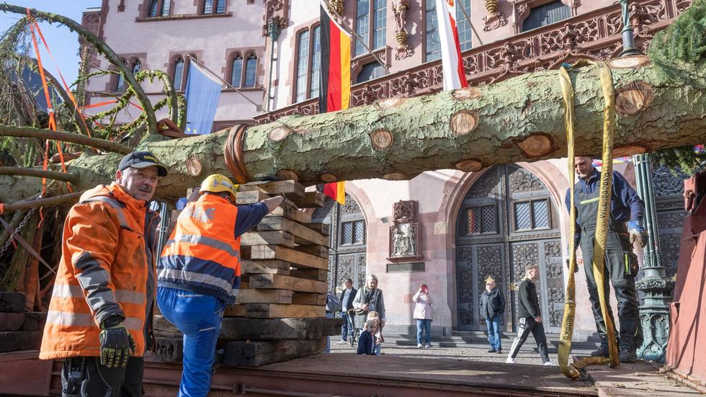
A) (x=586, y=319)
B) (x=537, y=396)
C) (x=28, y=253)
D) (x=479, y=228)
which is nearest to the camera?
(x=537, y=396)

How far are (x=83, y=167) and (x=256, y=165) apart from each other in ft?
7.54

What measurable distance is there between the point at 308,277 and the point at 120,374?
2.40 m

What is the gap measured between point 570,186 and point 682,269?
1.17m

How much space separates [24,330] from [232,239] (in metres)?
3.95

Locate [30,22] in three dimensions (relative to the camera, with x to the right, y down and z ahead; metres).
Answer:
(-3.55, -1.93, 5.07)

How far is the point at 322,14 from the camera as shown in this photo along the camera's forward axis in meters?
11.8

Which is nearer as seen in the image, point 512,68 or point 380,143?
point 380,143

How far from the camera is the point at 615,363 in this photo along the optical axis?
10.8ft

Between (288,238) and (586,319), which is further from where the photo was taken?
(586,319)

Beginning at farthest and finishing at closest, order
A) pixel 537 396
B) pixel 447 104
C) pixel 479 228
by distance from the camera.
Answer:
pixel 479 228, pixel 447 104, pixel 537 396

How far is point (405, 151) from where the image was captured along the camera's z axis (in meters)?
3.73

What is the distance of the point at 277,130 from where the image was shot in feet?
13.8

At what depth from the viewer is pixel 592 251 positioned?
14.0 feet

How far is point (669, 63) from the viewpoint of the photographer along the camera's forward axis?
3.01 metres

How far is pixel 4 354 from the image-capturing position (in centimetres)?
456

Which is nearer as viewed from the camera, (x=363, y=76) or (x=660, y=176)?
(x=660, y=176)

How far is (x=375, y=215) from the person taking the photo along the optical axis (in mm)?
14320

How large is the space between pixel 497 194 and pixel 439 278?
111 inches

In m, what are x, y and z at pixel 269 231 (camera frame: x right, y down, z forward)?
(-0.72, 0.29, 3.98)

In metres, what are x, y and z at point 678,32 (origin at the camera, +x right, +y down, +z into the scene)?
(2.17, -1.10, 3.07)

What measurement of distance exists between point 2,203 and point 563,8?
13.9 m

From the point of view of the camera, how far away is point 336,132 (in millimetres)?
3957
